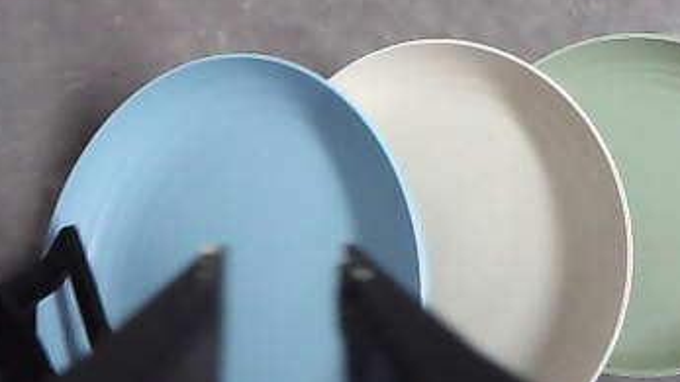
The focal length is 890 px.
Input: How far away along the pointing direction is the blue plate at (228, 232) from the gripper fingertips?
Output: 245 millimetres.
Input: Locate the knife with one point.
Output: Not in this picture.
